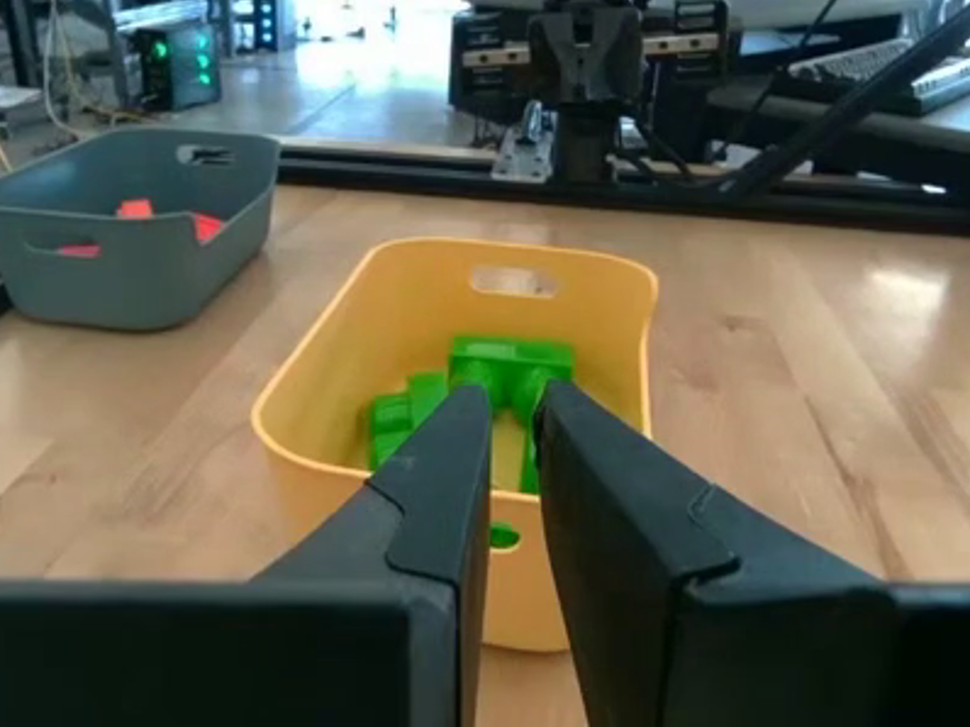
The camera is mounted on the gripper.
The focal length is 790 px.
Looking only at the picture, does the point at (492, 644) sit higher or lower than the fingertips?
The point at (492, 644) is lower in the picture.

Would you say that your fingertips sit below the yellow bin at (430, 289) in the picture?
Yes.

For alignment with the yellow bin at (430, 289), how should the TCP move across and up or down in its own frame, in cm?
Shift 1.7 cm left and 8.6 cm down.

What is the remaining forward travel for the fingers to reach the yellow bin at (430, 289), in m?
0.302 m.

